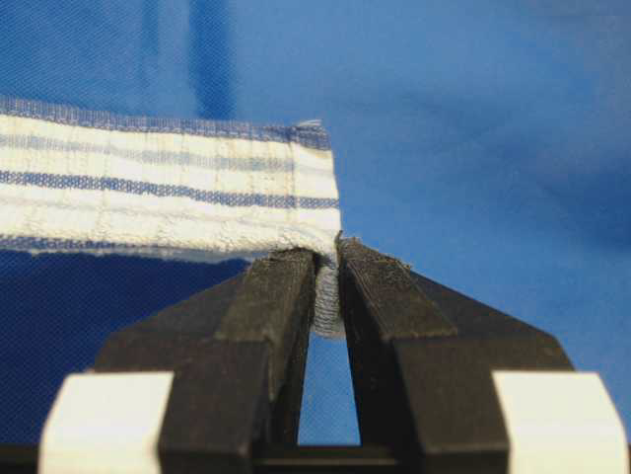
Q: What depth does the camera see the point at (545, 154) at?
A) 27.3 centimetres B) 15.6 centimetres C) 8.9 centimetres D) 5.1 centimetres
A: A) 27.3 centimetres
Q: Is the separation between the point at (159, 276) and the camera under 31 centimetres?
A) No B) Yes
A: B) Yes
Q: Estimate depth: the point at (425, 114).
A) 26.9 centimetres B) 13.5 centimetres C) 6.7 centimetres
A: A) 26.9 centimetres
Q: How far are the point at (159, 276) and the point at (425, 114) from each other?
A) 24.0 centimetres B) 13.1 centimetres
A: B) 13.1 centimetres
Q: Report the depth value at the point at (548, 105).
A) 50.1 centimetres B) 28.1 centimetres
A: B) 28.1 centimetres
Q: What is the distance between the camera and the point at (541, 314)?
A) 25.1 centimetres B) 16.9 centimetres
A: A) 25.1 centimetres
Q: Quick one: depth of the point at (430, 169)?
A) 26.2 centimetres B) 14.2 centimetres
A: A) 26.2 centimetres
